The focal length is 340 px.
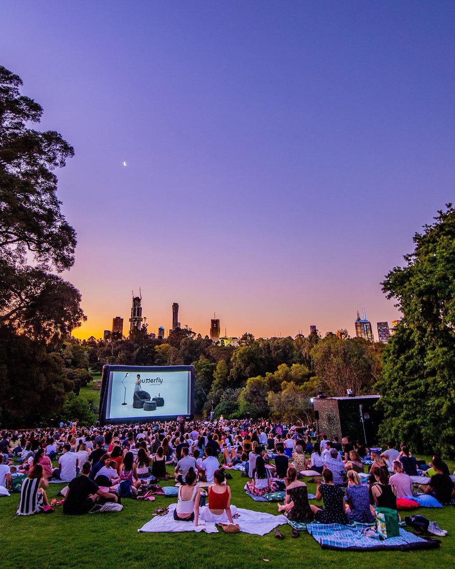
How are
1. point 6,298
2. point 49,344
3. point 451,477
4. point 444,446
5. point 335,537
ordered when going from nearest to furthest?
1. point 335,537
2. point 451,477
3. point 444,446
4. point 6,298
5. point 49,344

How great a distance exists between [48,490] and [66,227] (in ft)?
48.5

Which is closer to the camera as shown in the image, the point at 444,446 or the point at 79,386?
the point at 444,446

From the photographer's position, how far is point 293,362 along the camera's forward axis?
5350 cm

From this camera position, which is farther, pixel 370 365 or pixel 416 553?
pixel 370 365

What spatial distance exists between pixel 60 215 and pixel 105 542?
1759 cm

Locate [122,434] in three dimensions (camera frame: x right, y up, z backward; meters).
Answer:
(-5.05, -7.21, -16.33)

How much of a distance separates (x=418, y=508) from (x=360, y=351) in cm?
2948

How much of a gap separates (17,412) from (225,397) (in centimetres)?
3042

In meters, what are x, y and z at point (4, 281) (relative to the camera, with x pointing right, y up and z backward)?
(-10.17, 0.14, -15.44)

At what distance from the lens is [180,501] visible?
5.27 meters

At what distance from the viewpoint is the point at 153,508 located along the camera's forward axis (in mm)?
6121

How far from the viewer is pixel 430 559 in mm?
3928

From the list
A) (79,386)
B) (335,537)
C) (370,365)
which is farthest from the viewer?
(79,386)

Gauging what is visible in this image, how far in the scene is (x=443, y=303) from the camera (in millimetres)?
12250

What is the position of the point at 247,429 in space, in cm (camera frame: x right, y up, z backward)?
(118, -863, -2012)

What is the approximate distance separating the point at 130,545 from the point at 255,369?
50.1 m

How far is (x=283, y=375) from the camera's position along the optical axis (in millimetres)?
42188

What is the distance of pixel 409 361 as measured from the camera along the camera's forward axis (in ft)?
45.5

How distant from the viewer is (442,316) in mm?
12266

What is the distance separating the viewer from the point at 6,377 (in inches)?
709

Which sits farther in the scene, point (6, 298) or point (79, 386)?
point (79, 386)

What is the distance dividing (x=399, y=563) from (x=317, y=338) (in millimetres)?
58827
